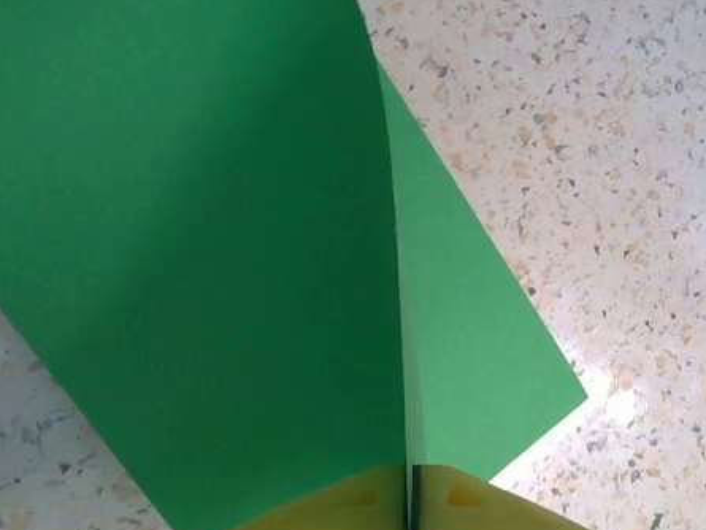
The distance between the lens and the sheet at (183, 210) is 0.138 m.
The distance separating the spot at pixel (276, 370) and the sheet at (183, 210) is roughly 0.041 m.
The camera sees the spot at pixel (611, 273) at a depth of 0.159 m.
